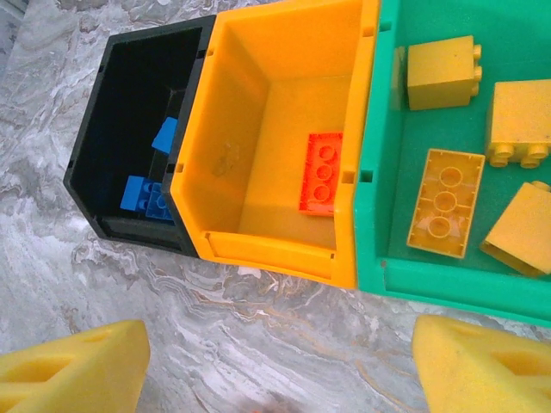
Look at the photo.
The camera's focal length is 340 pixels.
Reading the image from its left edge, does the blue lego located at (161, 144) come later than the yellow brick located at (444, 72)?
Answer: No.
Tallying items from right to left across the image, does the yellow brick located at (444, 72) get tallied before the blue lego located at (161, 144)?
Answer: Yes.
